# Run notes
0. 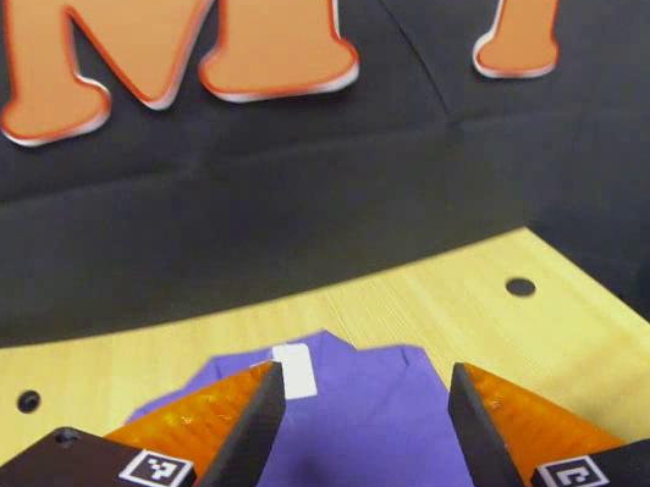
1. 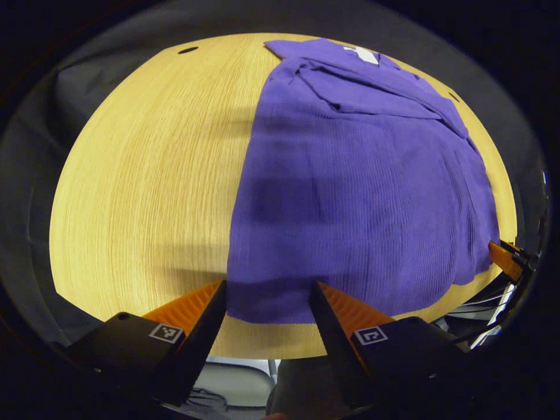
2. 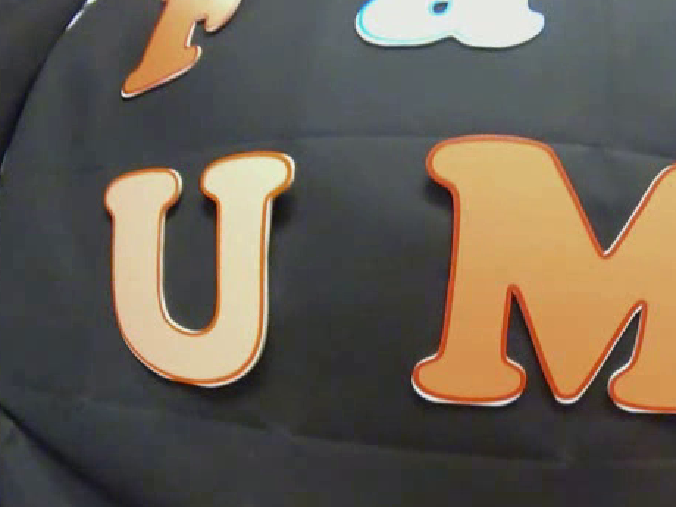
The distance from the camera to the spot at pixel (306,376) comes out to 0.439 metres.
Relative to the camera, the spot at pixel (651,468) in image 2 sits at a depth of 0.339 metres.
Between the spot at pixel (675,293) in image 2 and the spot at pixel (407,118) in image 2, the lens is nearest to the spot at pixel (675,293) in image 2.
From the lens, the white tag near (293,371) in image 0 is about 0.518 metres away.
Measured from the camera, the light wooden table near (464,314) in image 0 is 0.573 metres away.
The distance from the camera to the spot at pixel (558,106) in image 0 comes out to 0.478 metres.
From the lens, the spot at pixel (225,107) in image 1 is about 0.170 metres away.
